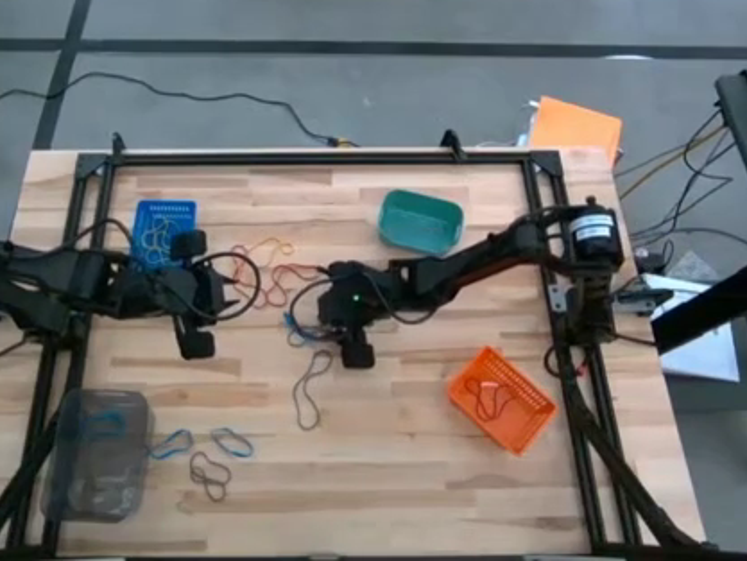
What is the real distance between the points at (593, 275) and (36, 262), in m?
0.69
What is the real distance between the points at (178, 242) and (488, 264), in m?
0.44
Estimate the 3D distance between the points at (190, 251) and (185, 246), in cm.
1.4
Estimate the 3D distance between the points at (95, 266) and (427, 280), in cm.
46.5
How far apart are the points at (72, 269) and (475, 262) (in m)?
0.53
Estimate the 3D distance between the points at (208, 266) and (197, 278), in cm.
2.3
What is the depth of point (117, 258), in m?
0.74
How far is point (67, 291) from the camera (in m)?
0.70
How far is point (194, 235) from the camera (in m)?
0.83
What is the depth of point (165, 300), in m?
0.70
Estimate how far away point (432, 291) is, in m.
0.84
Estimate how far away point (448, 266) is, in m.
0.82
